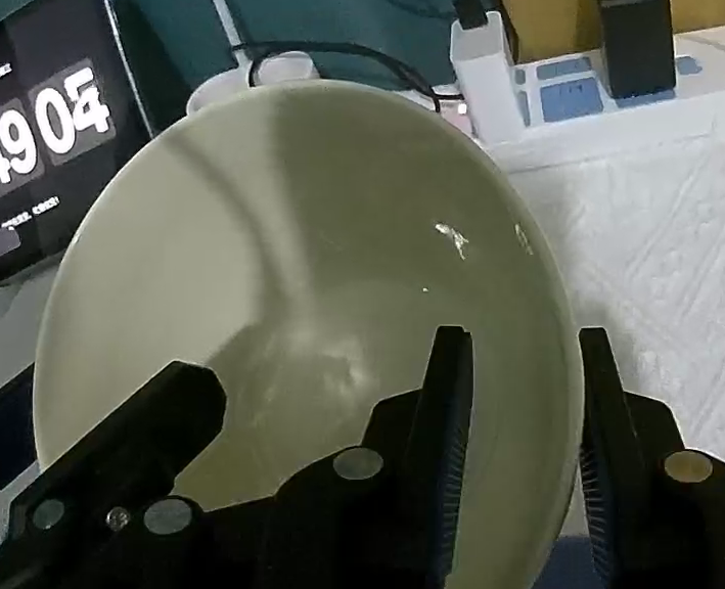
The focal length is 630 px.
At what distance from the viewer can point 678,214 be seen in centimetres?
28.7

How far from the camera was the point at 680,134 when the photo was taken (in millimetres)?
308

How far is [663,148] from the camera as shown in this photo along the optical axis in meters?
0.313

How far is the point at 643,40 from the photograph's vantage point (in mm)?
279

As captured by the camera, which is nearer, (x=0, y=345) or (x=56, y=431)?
(x=56, y=431)

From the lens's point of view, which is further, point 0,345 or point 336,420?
point 0,345

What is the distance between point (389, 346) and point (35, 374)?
91 millimetres

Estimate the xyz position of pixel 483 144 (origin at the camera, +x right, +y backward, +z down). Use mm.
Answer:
(66, -337, -82)

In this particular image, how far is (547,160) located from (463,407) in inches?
10.27

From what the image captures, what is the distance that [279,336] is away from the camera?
0.178m

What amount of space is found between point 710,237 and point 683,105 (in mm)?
80

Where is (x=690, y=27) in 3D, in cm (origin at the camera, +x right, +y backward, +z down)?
(19.8, -32.4, -16.2)

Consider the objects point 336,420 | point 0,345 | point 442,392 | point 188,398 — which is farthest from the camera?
point 0,345

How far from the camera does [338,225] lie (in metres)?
0.156

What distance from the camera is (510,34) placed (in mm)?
361

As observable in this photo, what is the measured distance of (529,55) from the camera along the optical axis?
0.365m

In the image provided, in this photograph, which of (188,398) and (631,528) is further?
(188,398)

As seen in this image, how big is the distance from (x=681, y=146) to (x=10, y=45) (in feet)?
1.497

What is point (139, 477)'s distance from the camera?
112 mm

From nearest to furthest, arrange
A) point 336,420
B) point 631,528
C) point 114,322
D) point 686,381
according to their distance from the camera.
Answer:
point 631,528
point 114,322
point 336,420
point 686,381

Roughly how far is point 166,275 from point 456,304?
74 mm

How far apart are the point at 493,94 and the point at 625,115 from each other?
0.075 m

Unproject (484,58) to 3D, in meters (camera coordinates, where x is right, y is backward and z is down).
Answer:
(0.058, -0.291, -0.115)
